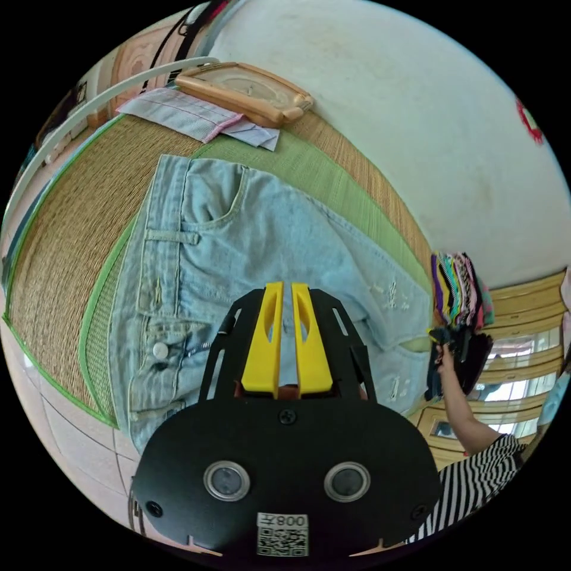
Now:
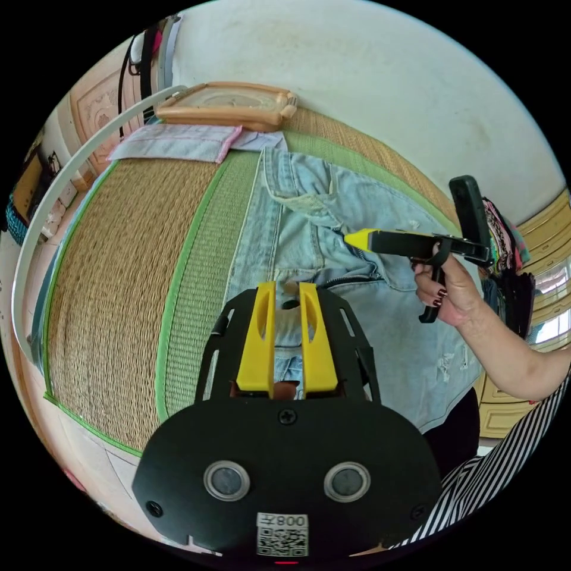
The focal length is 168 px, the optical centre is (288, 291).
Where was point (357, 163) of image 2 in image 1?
[339, 184]
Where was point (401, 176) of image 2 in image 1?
[385, 208]
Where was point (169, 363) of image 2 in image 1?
[96, 309]
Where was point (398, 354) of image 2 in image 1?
hidden
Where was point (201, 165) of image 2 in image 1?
[188, 141]
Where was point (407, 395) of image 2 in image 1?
hidden
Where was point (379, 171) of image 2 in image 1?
[362, 196]
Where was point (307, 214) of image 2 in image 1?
moved
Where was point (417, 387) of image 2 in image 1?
hidden
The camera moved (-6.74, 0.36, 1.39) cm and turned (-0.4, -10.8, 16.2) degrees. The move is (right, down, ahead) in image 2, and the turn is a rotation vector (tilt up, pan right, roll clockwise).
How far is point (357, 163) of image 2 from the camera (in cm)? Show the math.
In image 1: (339, 184)
Lens distortion: too large to triangulate
Depth by eye ≈ 38.7 cm
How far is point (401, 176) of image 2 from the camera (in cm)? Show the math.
In image 1: (385, 208)
Lens distortion: too large to triangulate
Depth by eye ≈ 47.3 cm
